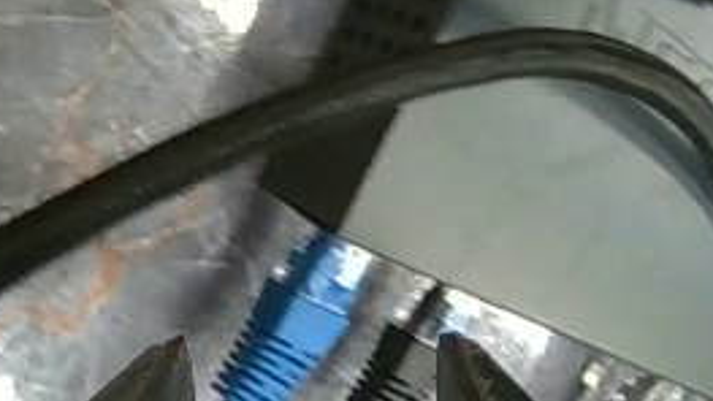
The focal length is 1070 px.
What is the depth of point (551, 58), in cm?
14.2
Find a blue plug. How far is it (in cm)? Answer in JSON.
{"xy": [277, 350], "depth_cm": 17.1}
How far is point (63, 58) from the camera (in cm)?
15.3
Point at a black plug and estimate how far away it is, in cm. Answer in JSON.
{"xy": [389, 377], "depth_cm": 18.8}
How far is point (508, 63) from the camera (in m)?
0.138
